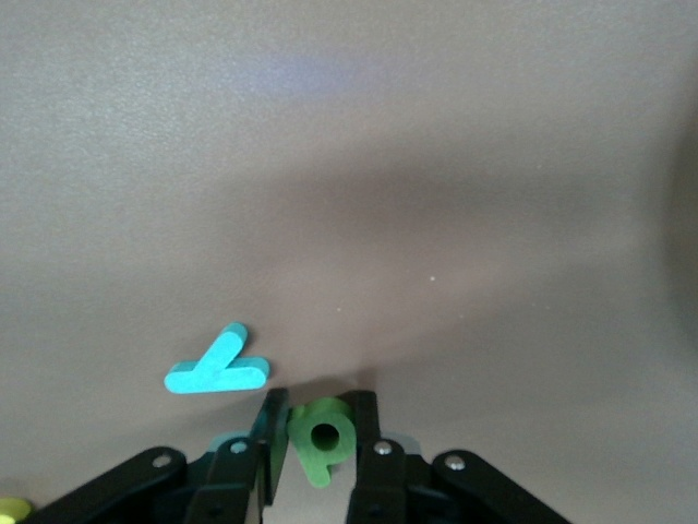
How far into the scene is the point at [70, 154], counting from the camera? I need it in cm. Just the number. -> 13.1
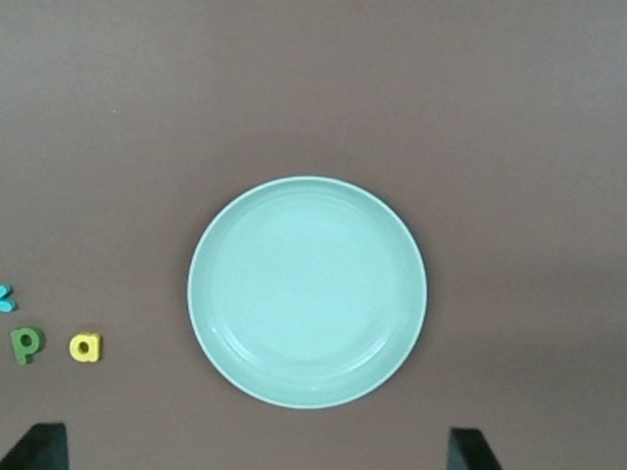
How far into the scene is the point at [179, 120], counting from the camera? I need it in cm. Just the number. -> 54.0
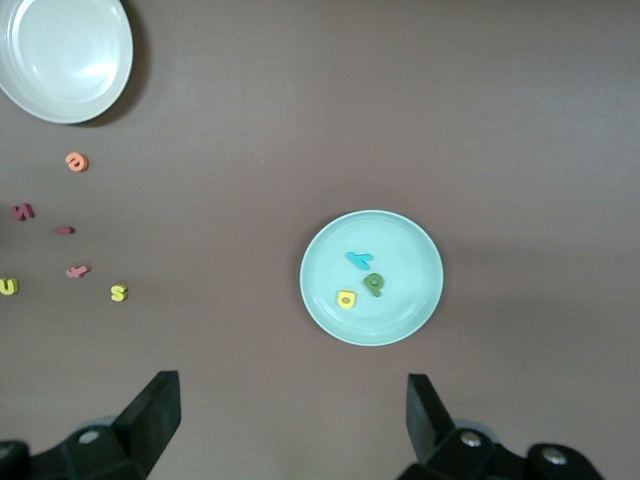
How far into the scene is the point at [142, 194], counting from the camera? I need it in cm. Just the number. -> 55.8
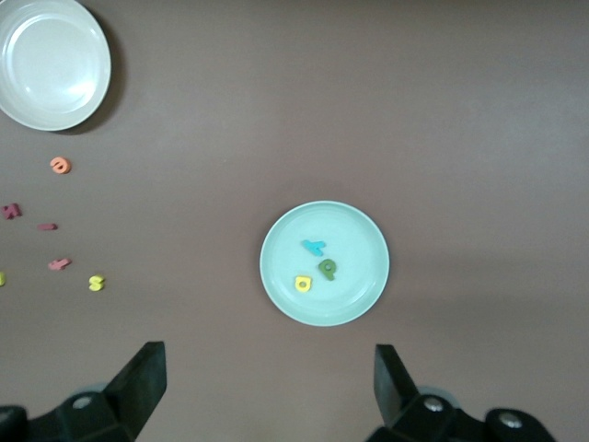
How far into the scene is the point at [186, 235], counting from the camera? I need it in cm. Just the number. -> 57.9
